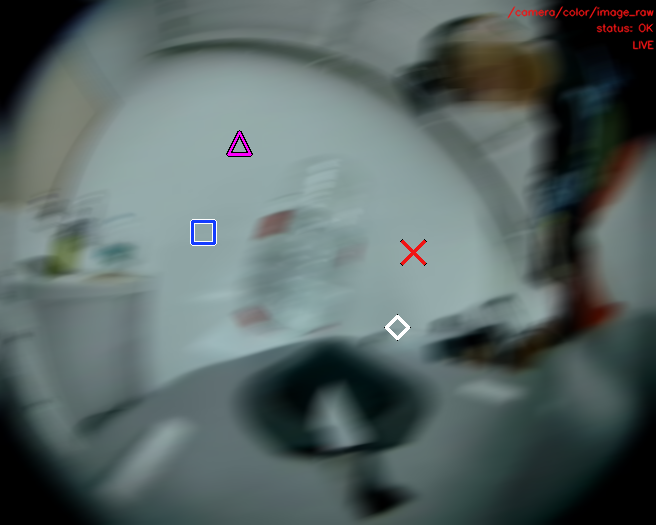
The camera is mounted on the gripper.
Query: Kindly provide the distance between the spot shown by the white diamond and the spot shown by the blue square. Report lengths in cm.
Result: 93.4
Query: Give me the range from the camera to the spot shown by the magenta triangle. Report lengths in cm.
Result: 54.6
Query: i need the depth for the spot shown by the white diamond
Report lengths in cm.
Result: 68.5
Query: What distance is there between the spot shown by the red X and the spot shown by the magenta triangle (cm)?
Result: 100.8
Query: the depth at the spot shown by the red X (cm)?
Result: 75.5
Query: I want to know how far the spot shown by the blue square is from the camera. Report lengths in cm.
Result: 48.4
